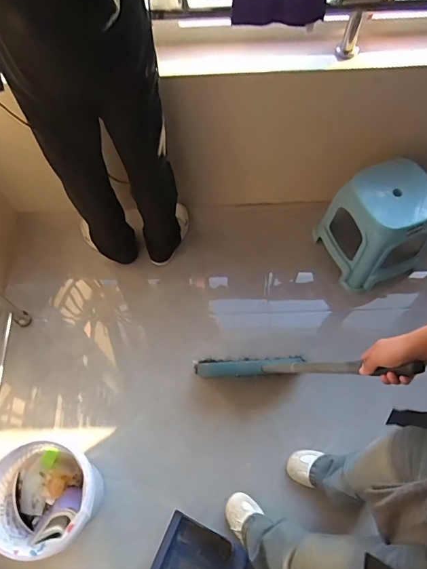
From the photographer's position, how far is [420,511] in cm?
38.3

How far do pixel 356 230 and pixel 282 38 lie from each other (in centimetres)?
57.4

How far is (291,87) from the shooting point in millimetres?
1189

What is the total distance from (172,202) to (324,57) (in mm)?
600

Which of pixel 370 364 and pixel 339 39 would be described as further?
pixel 339 39

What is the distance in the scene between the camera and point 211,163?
146.6cm

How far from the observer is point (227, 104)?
4.073 ft

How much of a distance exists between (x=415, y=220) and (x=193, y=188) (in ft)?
2.497

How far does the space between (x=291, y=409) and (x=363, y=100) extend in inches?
36.95

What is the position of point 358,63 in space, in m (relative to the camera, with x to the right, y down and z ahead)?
(0.408, -0.618, 1.204)

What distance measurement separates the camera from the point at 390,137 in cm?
134.7

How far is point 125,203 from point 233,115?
1.397ft

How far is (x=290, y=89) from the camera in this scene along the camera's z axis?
3.925 feet

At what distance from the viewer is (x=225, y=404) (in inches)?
51.96

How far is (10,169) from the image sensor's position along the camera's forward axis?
59.27 inches

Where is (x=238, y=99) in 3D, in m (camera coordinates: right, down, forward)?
(0.072, -0.529, 1.222)

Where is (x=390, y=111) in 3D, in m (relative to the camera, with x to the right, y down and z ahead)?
(0.524, -0.508, 1.257)

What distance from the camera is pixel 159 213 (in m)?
1.368

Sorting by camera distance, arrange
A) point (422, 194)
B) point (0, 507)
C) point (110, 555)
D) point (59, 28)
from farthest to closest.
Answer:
point (422, 194)
point (110, 555)
point (0, 507)
point (59, 28)

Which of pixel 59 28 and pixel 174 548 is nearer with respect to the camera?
pixel 59 28

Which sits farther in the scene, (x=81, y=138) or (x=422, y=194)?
(x=422, y=194)

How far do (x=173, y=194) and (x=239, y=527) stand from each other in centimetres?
101.3

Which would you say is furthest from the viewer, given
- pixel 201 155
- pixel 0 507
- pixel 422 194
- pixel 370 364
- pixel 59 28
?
pixel 201 155
